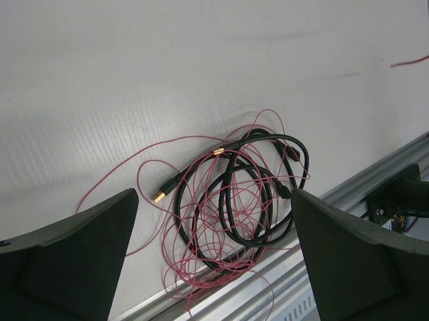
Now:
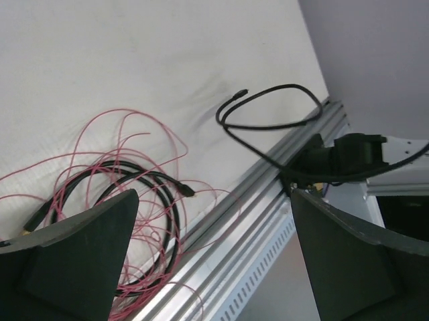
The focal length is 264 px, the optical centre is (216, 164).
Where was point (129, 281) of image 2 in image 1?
[220, 257]
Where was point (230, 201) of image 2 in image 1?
hidden
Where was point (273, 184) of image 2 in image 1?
[359, 205]
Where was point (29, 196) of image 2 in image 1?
[168, 164]
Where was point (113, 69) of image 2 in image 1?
[250, 66]
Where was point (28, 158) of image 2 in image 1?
[174, 133]
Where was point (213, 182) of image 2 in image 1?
[307, 189]
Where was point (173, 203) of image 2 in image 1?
[270, 200]
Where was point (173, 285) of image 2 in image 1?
[253, 273]
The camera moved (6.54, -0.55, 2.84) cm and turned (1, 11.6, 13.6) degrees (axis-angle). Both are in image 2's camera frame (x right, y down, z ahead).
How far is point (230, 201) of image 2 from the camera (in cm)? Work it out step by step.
Match in image 1: hidden, so can't triangulate
Depth ≈ 41.1 cm
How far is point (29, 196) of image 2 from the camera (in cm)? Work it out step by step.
Match in image 1: (168, 164)
Lens distortion: small
Corrected for the turn = (168, 164) rotated by (-1, -11.6, -13.6) degrees = (112, 187)
Shift in x = 112 - 29 = 83 px
Pixels from centre = 112 - 216 = -104 px
Depth = (focal length · move right - pixels from centre · move ahead) / shift = (264 · 6.54 - (-104) · 2.84) / 83 = (1726.56 - (-295.36)) / 83 = 2021.92 / 83 = 24.4 cm
